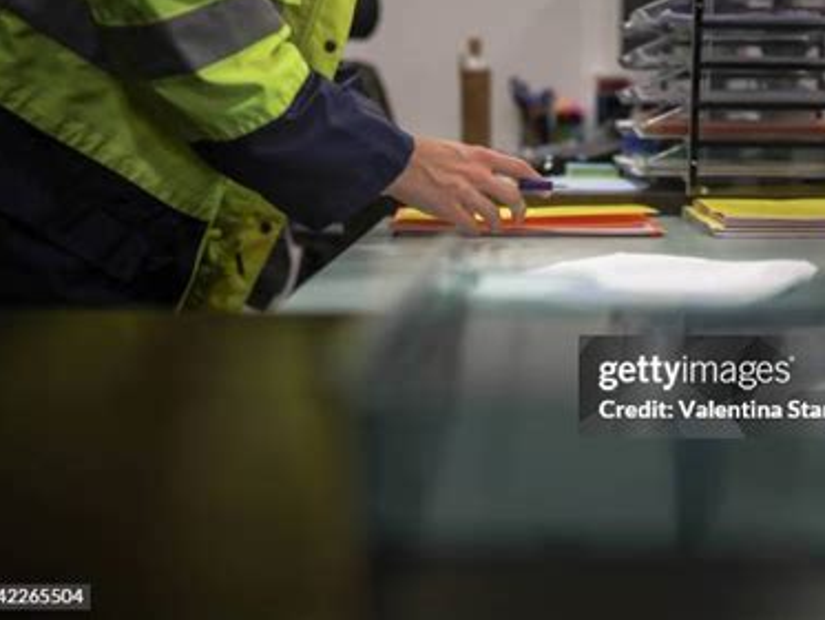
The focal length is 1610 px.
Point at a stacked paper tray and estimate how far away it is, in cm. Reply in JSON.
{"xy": [742, 78], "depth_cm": 243.9}
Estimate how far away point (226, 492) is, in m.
1.617
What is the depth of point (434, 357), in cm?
163.0
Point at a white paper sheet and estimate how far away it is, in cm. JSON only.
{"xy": [655, 280], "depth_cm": 176.4}
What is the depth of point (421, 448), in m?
1.614
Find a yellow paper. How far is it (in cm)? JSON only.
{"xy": [773, 209], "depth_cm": 212.1}
